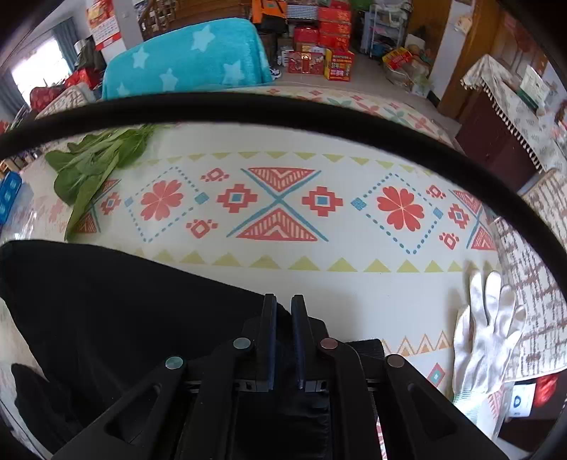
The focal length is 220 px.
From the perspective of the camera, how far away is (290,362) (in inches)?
4.76

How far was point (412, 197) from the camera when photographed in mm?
196

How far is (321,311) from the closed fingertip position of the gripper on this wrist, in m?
0.04

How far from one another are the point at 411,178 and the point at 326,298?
17.0cm

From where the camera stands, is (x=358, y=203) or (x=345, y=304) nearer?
(x=345, y=304)

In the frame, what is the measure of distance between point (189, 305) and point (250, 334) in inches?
3.09

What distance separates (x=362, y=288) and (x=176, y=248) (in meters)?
0.16

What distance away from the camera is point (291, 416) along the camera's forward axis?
104mm

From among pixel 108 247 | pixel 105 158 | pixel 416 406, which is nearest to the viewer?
pixel 416 406

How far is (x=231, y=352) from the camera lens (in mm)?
67

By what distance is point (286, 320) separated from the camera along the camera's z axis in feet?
0.43

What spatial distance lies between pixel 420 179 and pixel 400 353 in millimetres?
189

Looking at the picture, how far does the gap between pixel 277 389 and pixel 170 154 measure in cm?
26.8

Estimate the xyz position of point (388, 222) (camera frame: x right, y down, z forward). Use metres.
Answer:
(0.101, -0.021, 0.185)

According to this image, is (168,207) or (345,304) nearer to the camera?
(345,304)

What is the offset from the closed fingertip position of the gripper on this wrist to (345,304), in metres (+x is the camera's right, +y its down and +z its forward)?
(0.049, 0.010, 0.028)

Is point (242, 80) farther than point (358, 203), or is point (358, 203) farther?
point (242, 80)

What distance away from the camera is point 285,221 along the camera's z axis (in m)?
0.19

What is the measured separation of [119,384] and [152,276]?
0.09 meters

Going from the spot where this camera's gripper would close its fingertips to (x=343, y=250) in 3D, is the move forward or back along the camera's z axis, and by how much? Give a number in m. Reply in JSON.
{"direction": "forward", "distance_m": 0.045}

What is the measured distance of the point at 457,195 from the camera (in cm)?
19.9

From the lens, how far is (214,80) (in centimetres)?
32.5

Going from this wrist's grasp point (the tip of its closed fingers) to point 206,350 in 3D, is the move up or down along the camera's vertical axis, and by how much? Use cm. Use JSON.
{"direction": "down", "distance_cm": 3.2}

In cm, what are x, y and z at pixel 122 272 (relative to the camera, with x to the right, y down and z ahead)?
(-13.5, 2.5, 15.0)

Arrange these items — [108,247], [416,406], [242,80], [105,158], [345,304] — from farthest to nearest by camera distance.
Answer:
[242,80] → [105,158] → [108,247] → [345,304] → [416,406]

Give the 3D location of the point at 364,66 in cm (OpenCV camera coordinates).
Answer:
(109.3, -230.5, 195.3)

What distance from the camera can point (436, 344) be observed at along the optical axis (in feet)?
0.45
